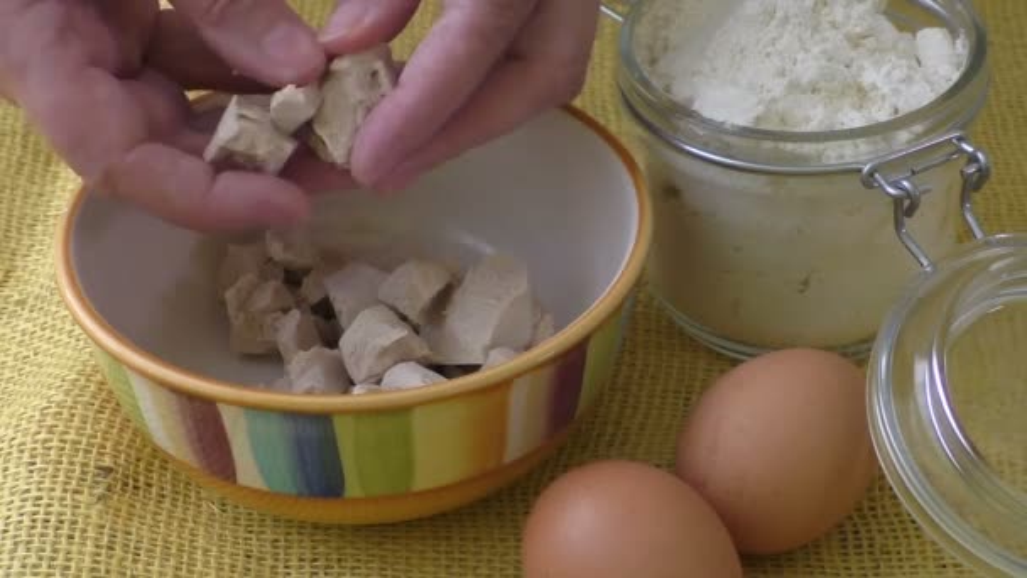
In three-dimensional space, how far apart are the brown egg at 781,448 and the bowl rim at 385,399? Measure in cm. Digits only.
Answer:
11
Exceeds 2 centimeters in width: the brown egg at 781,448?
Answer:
Yep.
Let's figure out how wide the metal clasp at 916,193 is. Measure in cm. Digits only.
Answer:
3
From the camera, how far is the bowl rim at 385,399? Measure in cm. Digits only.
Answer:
50
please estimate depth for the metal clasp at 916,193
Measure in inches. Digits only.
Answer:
21
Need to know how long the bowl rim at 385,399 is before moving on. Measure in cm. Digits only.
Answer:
14
